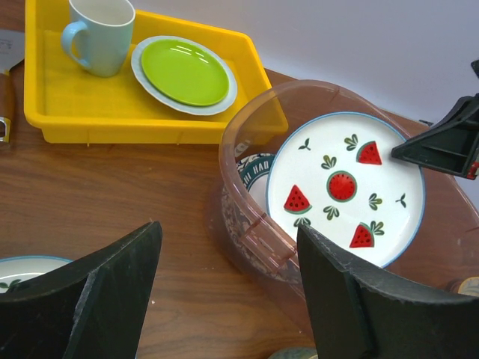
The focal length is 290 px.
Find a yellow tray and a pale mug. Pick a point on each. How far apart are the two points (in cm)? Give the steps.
Yellow tray: at (77, 108), depth ≈ 41.4 cm
Pale mug: at (100, 29), depth ≈ 37.9 cm
Gap across the image ≈ 10.7 cm
Depth gap = 41.4 - 37.9 = 3.5 cm
Distance = √(gap across the image² + depth gap²) = √(10.7² + 3.5²) = 11.3 cm
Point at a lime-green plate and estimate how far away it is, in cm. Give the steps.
Position in the image: (183, 70)
Edge pixels: (141, 60), (228, 85)
Span in pixels = √((228 - 141)² + (85 - 60)²) = 91 px
Physical span ≈ 14.9 cm
Depth = focal length × physical span / span in pixels = 290 × 14.9 / 91 = 47.5 cm
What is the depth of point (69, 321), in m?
0.070
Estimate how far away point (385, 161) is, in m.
0.372
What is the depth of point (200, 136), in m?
0.447
